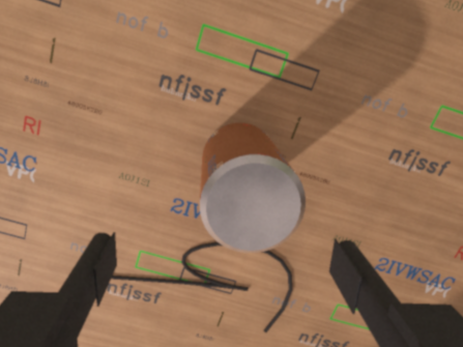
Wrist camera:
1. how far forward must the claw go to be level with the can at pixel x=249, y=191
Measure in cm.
5.8 centimeters
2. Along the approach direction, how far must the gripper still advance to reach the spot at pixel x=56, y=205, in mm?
180 millimeters
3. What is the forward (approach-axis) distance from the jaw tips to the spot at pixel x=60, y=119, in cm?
18.0 centimeters
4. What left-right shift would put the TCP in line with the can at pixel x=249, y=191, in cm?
right by 1.7 centimeters
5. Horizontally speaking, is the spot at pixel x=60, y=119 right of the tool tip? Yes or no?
no
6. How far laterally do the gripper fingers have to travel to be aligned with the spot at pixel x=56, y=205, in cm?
left by 15.4 centimeters
